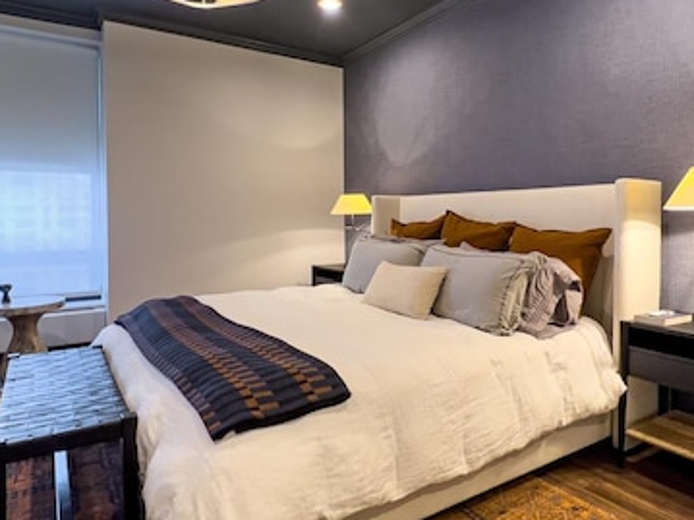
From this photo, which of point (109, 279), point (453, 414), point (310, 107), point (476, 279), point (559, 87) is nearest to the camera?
point (453, 414)

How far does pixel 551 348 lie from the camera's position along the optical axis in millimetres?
2091

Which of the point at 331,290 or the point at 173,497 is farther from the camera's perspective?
the point at 331,290

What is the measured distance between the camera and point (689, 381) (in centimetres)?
193

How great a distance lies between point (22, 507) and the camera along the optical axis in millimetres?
2191

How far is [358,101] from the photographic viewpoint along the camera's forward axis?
4.80m

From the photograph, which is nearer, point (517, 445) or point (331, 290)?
point (517, 445)

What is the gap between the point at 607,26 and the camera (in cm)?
255

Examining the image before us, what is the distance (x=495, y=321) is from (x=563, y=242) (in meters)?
0.67

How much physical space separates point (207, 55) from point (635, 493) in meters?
4.28

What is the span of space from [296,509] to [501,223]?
7.02 ft

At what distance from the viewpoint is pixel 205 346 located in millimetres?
1964

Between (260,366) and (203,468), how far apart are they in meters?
0.39

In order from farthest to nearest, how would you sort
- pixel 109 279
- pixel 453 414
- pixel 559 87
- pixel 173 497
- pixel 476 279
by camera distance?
pixel 109 279
pixel 559 87
pixel 476 279
pixel 453 414
pixel 173 497

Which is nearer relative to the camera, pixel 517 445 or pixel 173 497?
pixel 173 497

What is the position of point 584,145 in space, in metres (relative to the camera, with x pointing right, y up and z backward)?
(1.38, 0.66, -2.74)

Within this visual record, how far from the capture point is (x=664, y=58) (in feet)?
7.57

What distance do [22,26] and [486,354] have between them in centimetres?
435

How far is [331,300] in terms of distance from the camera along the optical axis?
2.94 metres

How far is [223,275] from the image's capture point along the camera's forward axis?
14.9 ft

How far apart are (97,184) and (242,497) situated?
393 centimetres

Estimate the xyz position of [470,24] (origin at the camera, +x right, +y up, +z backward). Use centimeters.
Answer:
(90, 171, -344)

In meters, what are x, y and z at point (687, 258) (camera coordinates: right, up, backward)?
(1.68, 0.01, -2.32)
